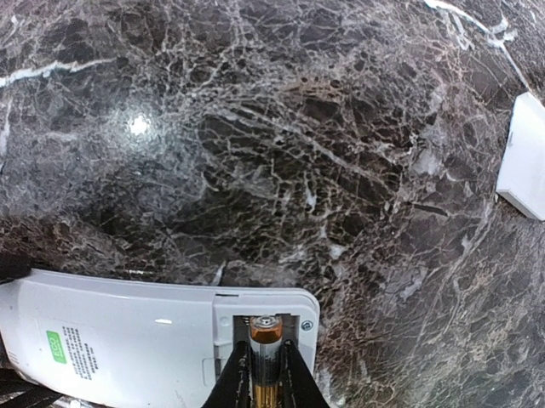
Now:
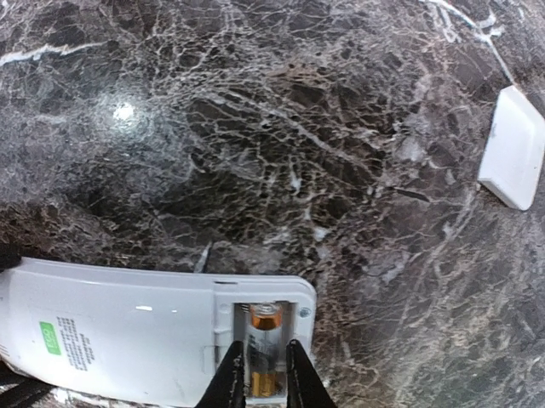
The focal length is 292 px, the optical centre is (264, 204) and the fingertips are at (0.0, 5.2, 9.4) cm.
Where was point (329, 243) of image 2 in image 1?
[345, 261]
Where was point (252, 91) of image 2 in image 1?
[265, 106]
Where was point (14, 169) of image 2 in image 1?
[26, 186]
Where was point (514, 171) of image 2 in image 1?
[533, 180]
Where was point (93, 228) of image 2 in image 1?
[105, 246]
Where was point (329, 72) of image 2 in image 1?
[343, 85]
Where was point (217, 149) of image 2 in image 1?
[230, 166]
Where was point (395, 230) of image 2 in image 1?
[413, 246]
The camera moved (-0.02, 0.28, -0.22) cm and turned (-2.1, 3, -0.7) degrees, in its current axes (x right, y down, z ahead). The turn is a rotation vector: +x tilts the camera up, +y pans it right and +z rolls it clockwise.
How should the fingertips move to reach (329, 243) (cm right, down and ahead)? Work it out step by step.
In image 1: (345, 261)
Lens distortion: small
Corrected for the turn = (345, 261) rotated by (2.1, -3, 0.7) degrees = (328, 250)
Shift in y = 250 - 243 = 7 px, too small to triangulate
Estimated depth ≈ 10.9 cm
Right of the camera = (x - centre x) * depth / focal length = (329 - 264) * 10.9 / 292 = 2.4 cm
Down from the camera = (y - centre y) * depth / focal length = (243 - 204) * 10.9 / 292 = 1.5 cm
Offset = (right, down, depth) - fingertips = (2.4, 1.5, 10.9) - (0.0, 5.2, 9.4) = (2.4, -3.7, 1.5) cm
Between the fingers? no
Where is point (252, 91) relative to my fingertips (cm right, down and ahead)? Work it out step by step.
In image 1: (265, 106)
Lens distortion: small
Corrected for the turn = (265, 106) rotated by (2.1, -3, 0.7) degrees = (251, 94)
Shift in y = 94 - 91 = 3 px, too small to triangulate
Estimated depth ≈ 10.3 cm
Right of the camera ≈ -0.4 cm
Down from the camera ≈ -4.2 cm
Offset = (right, down, depth) - fingertips = (-0.4, -4.2, 10.3) - (0.0, 5.2, 9.4) = (-0.4, -9.4, 0.9) cm
Between the fingers? no
